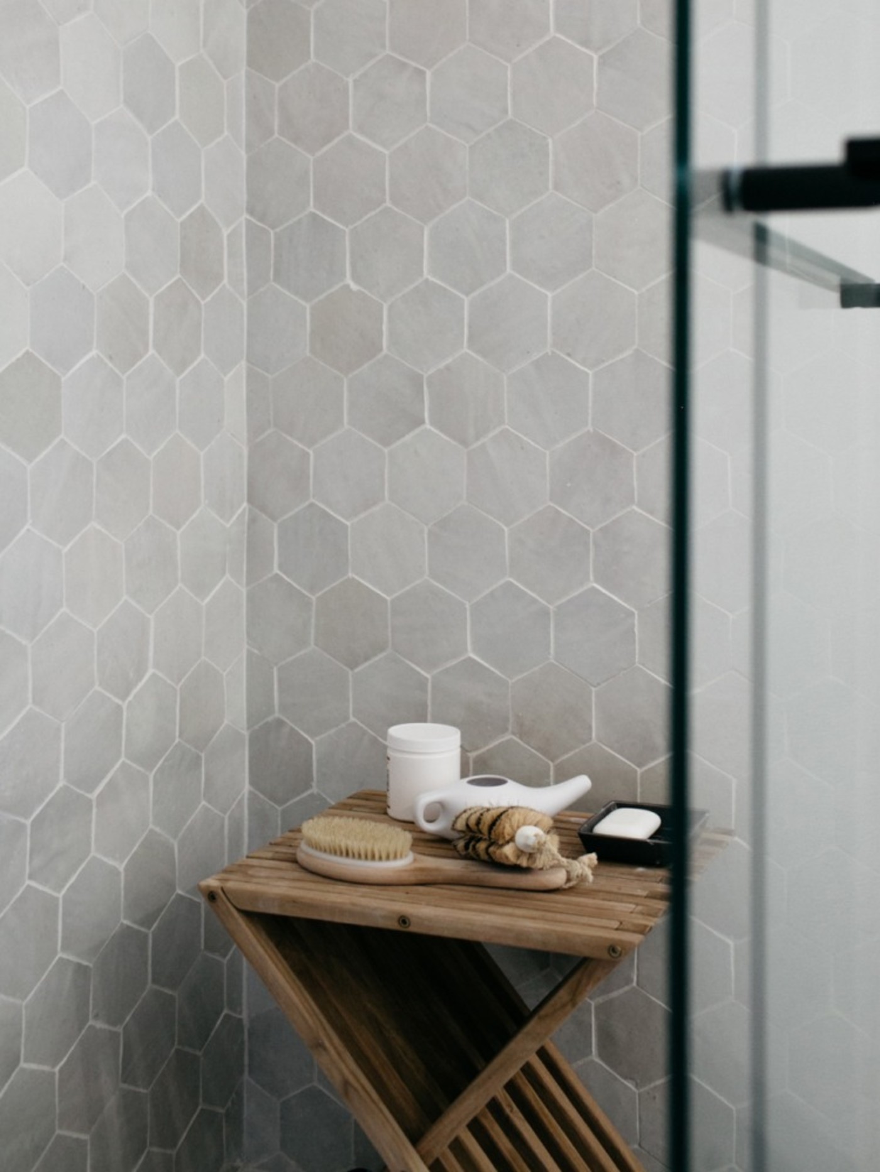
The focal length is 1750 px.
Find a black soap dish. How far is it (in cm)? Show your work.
Location: (637, 845)
Endpoints: (582, 841), (702, 828)
Span in pixels = √((702 - 582)² + (841 - 828)²) = 121 px
True span ≈ 11.1 cm
Distance from the camera = focal length · true span / span in pixels = 1750 · 11.1 / 121 = 160.5 cm
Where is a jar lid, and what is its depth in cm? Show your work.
Location: (423, 737)
Endpoints: (388, 737), (460, 738)
Span in pixels = √((460 - 388)² + (738 - 737)²) = 72 px
True span ≈ 7.0 cm
Distance from the camera = focal length · true span / span in pixels = 1750 · 7.0 / 72 = 170.1 cm
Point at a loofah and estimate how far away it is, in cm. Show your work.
Location: (517, 840)
Endpoints: (454, 819), (595, 866)
Span in pixels = √((595 - 454)² + (866 - 819)²) = 149 px
True span ≈ 13.1 cm
Distance from the camera = focal length · true span / span in pixels = 1750 · 13.1 / 149 = 153.9 cm
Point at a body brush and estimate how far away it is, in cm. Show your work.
Location: (400, 862)
Endpoints: (302, 840), (562, 885)
Span in pixels = √((562 - 302)² + (885 - 840)²) = 264 px
True span ≈ 23.6 cm
Distance from the camera = focal length · true span / span in pixels = 1750 · 23.6 / 264 = 156.4 cm
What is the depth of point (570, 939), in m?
1.448
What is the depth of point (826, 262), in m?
0.867
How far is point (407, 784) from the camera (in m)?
1.699
